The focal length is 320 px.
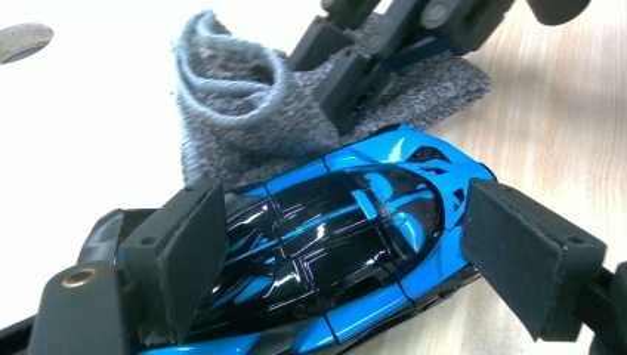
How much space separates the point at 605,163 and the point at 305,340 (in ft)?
0.546

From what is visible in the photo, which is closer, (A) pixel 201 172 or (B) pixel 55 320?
(B) pixel 55 320

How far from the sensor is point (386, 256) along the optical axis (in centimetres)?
9.0

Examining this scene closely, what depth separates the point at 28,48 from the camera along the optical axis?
23.6cm

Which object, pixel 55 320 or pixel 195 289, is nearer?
pixel 55 320

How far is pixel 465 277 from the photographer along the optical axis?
0.309 feet

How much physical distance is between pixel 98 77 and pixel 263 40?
0.105 metres

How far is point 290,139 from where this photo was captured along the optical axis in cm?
11.7

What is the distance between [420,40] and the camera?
4.28 inches

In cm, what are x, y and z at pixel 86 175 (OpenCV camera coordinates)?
(-11.0, -0.1, 15.4)

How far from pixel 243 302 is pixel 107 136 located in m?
0.135

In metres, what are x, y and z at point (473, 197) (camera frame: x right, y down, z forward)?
(0.043, 0.005, 0.085)

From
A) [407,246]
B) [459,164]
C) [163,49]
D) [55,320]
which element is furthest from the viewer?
[163,49]

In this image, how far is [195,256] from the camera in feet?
0.234

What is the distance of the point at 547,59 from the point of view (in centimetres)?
19.8

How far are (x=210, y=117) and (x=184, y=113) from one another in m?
0.014

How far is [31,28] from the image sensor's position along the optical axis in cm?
23.2
